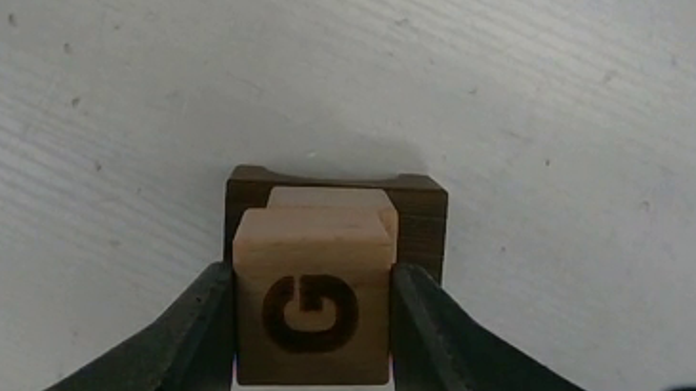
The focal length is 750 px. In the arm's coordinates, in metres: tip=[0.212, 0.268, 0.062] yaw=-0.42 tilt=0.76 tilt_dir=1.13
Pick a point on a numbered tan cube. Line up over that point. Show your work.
Numbered tan cube: pixel (311, 267)
Where the gripper would land: (317, 266)
Offset right in the image ≈ -0.001 m
Offset up in the image ≈ 0.002 m
Image right, in the arm's axes = (cos(yaw), sin(yaw)) = (cos(-0.42), sin(-0.42)) = (0.913, -0.408)
Image up, in the arm's axes = (-sin(yaw), cos(yaw)) = (0.408, 0.913)
Move = offset right × image right + offset up × image up = -0.001 × (0.913, -0.408) + 0.002 × (0.408, 0.913) = (0.000, 0.002) m
Target = tip + move = (0.212, 0.268) + (0.000, 0.002) = (0.212, 0.270) m
Length of the move = √(0.000² + 0.002²) = 0.002 m
Lined up to begin with (within 0.02 m)? 0.002 < 0.02, so yes
